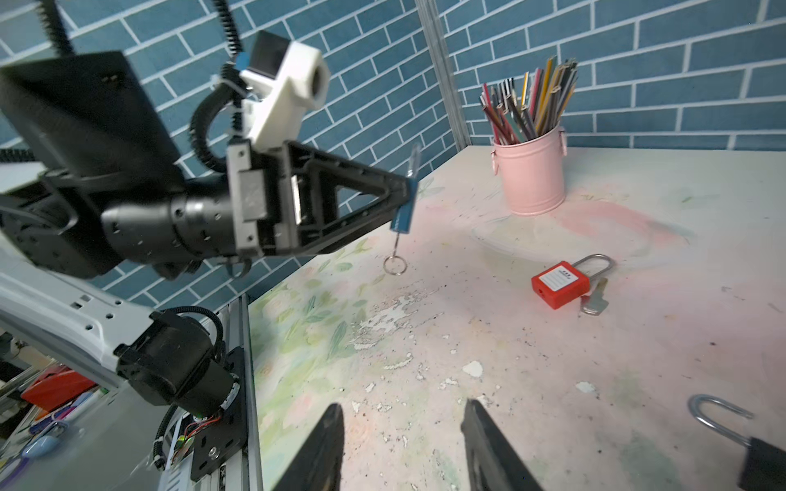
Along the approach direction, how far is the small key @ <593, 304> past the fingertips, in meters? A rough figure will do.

0.18 m

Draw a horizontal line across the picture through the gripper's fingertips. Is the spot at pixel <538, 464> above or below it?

below

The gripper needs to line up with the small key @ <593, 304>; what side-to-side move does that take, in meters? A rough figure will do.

right: 0.21 m

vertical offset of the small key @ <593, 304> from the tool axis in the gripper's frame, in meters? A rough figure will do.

down: 0.09 m

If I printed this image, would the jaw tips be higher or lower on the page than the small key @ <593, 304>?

lower

